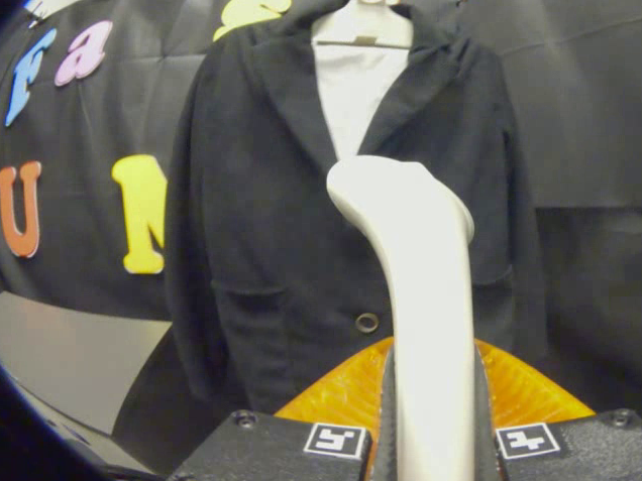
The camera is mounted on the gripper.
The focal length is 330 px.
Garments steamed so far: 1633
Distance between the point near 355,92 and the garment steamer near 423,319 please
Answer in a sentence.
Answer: The direct distance between the point near 355,92 and the garment steamer near 423,319 works out to 0.301 metres.
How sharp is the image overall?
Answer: It is somewhat soft and grainy, but the main objects are still easy to make out.
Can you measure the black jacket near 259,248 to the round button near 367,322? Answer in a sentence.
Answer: Measured in 3D, the distance from the black jacket near 259,248 to the round button near 367,322 is 0.137 metres.
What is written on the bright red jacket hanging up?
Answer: The hanging jacket is black or very dark, not bright red, and no writing is visible on it.
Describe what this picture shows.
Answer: A gripper with orange fingers holds a white, curved-necked object in front of a dark jacket on a hanger, with colourful letters on a dark backdrop behind.
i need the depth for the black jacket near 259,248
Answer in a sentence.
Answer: The picture puts the black jacket near 259,248 at a depth of 0.321 metres.
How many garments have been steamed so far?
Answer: 1633 garments
